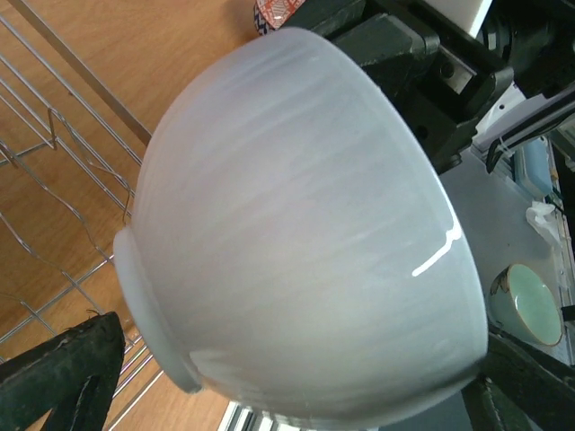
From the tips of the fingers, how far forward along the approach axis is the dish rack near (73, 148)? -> about 9.7 inches
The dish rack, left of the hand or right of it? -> left
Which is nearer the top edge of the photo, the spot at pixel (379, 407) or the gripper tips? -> the gripper tips
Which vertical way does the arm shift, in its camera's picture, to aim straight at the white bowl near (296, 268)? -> up
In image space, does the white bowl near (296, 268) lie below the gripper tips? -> no
